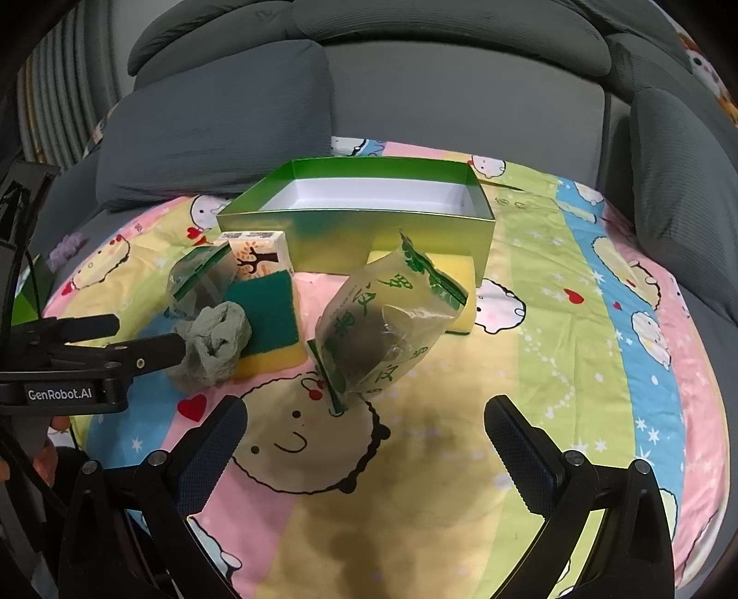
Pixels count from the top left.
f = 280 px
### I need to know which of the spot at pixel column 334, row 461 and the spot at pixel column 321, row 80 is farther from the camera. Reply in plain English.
The spot at pixel column 321, row 80, I'd say.

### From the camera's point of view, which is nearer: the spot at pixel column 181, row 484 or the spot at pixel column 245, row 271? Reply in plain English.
The spot at pixel column 181, row 484 is nearer the lens.

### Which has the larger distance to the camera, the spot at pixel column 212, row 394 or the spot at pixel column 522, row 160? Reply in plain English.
My answer is the spot at pixel column 522, row 160.

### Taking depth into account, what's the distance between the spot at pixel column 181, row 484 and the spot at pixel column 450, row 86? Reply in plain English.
About 66.1 cm apart.

